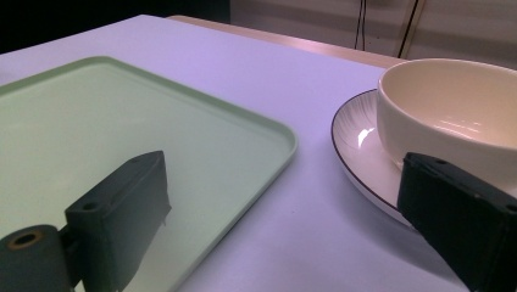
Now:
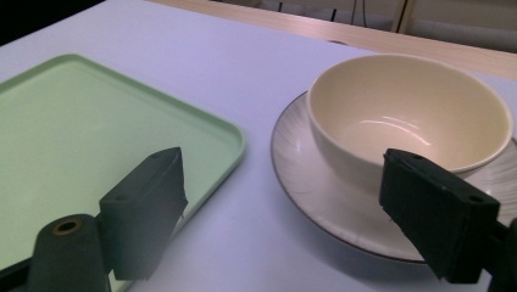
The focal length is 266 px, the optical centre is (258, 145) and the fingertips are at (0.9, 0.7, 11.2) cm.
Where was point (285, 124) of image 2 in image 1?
[340, 124]
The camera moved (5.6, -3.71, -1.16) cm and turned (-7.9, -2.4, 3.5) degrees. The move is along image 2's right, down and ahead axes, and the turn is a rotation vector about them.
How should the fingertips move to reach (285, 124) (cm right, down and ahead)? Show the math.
Match in image 1: (340, 124)
Lens distortion: small
With the camera's turn undone = (340, 124) rotated by (7.9, 2.4, -3.5) degrees = (352, 80)
Shift in x = 352 − 285 = 67 px
Pixels from centre = 352 − 258 = 94 px
Depth = (focal length × move right − pixels from centre × move ahead) / shift = (266 × 5.6 − 94 × (-1.16)) / 67 = (1489.6 − (-109.04)) / 67 = 1598.64 / 67 = 23.9 cm
Right of the camera = (x − centre x) × depth / focal length = (285 − 258) × 23.9 / 266 = 2.4 cm
Down from the camera = (y − centre y) × depth / focal length = (124 − 145) × 23.9 / 266 = -1.9 cm
Offset = (right, down, depth) − fingertips = (2.4, -1.9, 23.9) − (0.9, 0.7, 11.2) = (1.5, -2.6, 12.7) cm
Between the fingers? no
